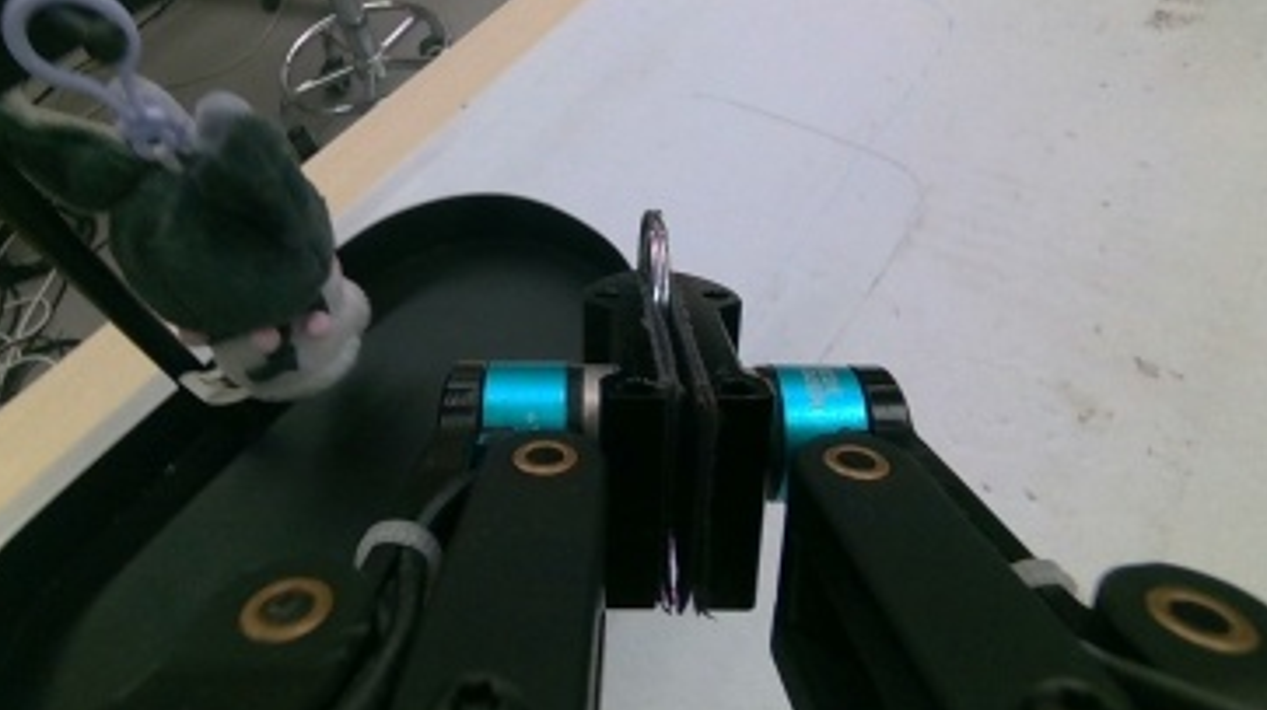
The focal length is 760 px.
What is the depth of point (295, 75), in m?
1.530
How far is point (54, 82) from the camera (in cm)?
18.5
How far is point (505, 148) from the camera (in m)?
0.404
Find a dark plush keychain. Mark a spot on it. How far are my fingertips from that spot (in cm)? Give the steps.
Where the fingertips would meet: pixel (646, 350), depth ≈ 11.4 cm
Dark plush keychain: pixel (201, 190), depth ≈ 20.7 cm
Forward = object depth − fingertip depth = 20.7 − 11.4 = 9.3 cm
Right of the fingertips ≈ -11.3 cm
Down from the fingertips ≈ -3.8 cm
Distance = √(forward² + right² + down²) = √(9.3² + (-11.3)² + (-3.8)²) = 15.1 cm
